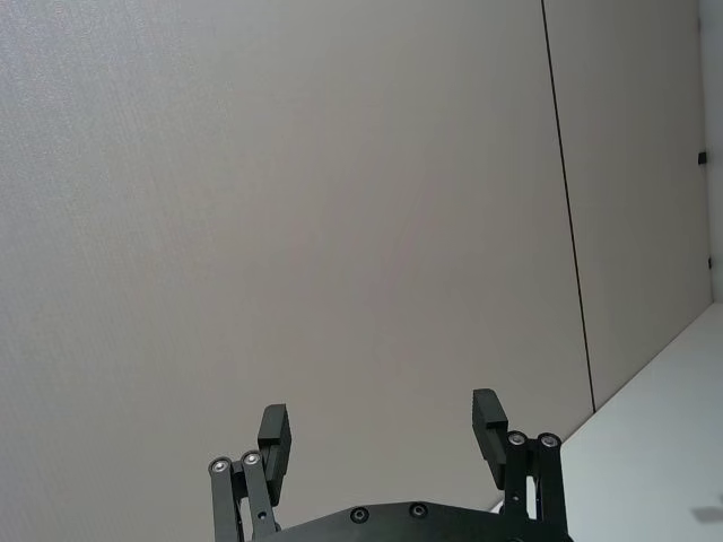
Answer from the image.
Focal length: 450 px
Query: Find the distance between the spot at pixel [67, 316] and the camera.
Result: 23.6 centimeters.
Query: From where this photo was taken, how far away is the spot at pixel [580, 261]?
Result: 52.2 centimeters.
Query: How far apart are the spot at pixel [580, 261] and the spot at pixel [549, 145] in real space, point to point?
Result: 14.3 centimeters.
